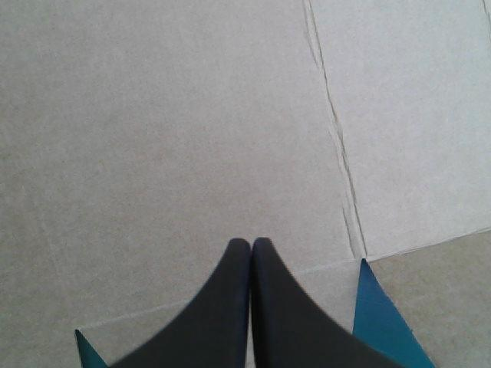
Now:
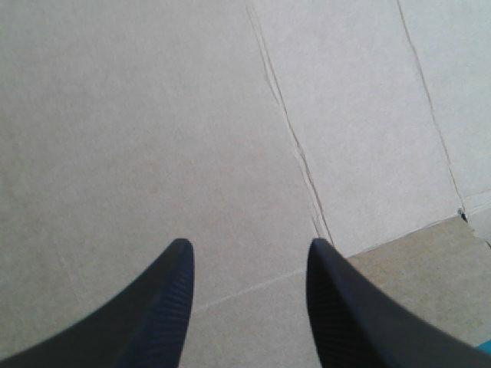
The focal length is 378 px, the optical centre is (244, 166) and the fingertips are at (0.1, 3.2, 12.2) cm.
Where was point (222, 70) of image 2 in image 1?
[254, 21]
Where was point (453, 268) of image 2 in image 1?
out of view
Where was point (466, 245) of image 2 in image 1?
out of view
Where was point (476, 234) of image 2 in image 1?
out of view
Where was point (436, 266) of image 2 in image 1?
[488, 281]
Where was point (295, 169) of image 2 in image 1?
[329, 149]
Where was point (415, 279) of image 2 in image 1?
[462, 295]
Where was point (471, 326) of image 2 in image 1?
out of view
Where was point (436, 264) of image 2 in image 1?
[488, 279]
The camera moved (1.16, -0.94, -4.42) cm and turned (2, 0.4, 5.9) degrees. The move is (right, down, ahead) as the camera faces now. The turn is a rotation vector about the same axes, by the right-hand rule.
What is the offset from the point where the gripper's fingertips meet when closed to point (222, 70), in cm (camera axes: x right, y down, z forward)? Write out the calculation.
Same point in image 1: (254, 21)
Lens distortion: small
With the camera's turn undone = (254, 21) rotated by (-2, -0.4, -5.9) degrees = (237, 36)
Parallax in y = 36 - 70 = -34 px
Pixels from centre = 36 - 166 = -130 px
Depth = (focal length × move down - pixels from centre × move ahead) / parallax = (378 × (-0.94) - (-130) × (-4.42)) / (-34) = (-355.32 - 574.6) / (-34) = -929.92 / (-34) = 27.4 cm
Right of the camera = (x - centre x) × depth / focal length = (222 - 244) × 27.4 / 378 = -1.6 cm
Down from the camera = (y - centre y) × depth / focal length = (70 - 166) × 27.4 / 378 = -7.0 cm
From the fingertips = (right, down, depth) - fingertips = (-1.6, -7.0, 27.4) - (0.1, 3.2, 12.2) = (-1.7, -10.2, 15.2) cm
Is that point where the fingertips would close? no
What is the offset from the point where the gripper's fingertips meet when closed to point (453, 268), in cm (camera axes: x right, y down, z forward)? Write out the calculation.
Same point in image 1: out of view, so can't triangulate
Depth by eye ≈ 24.4 cm
Right of the camera ≈ 13.3 cm
Down from the camera ≈ 6.5 cm
From the fingertips = (right, down, depth) - fingertips = (13.3, 6.5, 24.4) - (0.1, 3.2, 12.2) = (13.2, 3.3, 12.2) cm
Is that point where the fingertips would close? no
